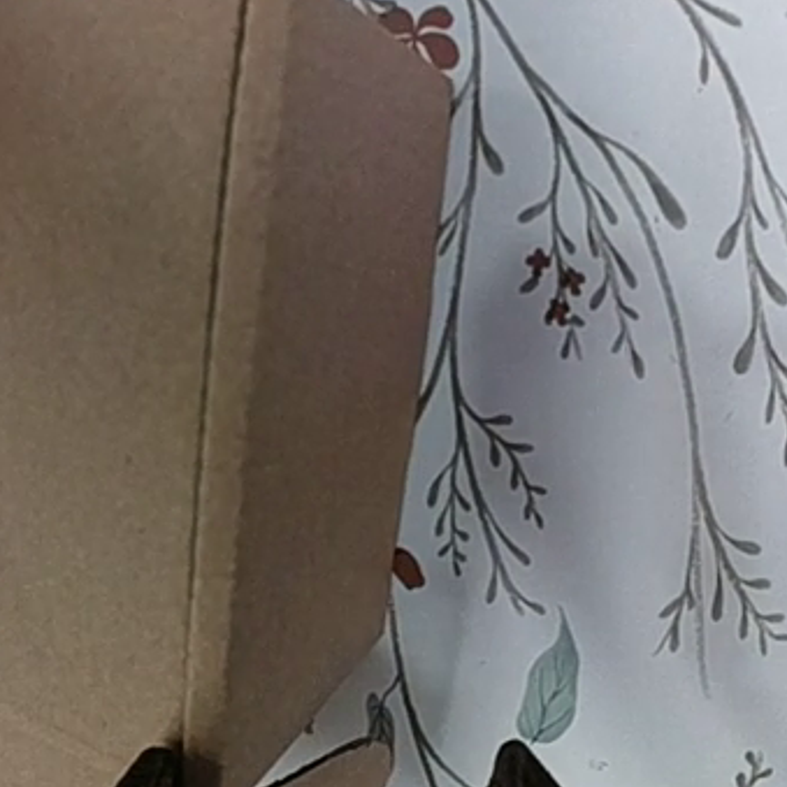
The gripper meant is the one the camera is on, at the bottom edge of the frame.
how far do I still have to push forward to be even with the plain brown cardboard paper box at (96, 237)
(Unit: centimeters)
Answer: ~1.8 cm
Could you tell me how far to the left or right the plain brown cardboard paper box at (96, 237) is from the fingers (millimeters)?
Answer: Left 25 mm
